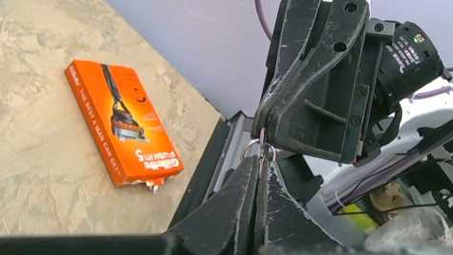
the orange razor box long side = 0.190m
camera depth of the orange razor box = 0.459m
